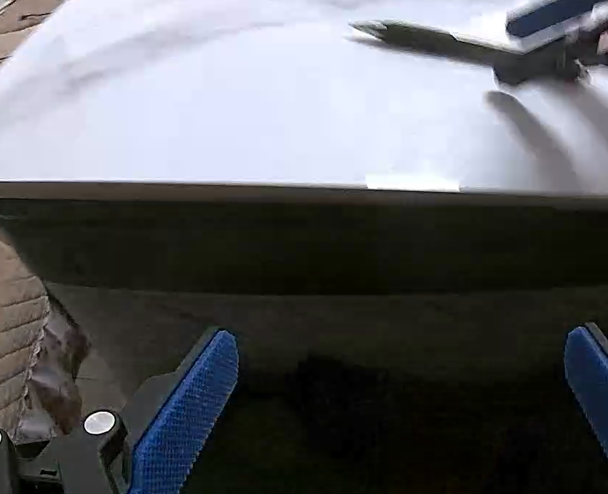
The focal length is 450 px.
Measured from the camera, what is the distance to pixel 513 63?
17.7 centimetres

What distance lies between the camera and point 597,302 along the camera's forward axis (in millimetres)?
229

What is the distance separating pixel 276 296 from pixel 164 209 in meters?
0.08

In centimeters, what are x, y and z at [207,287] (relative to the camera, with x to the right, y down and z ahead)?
(-4.7, 1.9, 21.3)

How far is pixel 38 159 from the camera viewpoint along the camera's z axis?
16.3cm

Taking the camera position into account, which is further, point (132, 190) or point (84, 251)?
point (84, 251)

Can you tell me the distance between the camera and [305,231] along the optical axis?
17.3 centimetres

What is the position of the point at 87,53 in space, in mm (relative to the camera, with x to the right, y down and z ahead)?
(-127, -102, 214)

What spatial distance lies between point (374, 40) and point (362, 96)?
57 mm

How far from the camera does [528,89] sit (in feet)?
0.65

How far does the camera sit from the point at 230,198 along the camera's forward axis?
15.8 cm

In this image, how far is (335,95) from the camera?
7.35 inches

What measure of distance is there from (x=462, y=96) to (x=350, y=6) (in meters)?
0.11

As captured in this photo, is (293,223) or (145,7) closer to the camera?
(293,223)

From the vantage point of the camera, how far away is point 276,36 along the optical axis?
0.22 meters

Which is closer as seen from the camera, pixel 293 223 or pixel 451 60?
pixel 293 223

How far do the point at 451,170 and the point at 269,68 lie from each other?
0.327 feet

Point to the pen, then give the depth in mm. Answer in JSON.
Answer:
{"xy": [431, 41], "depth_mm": 218}
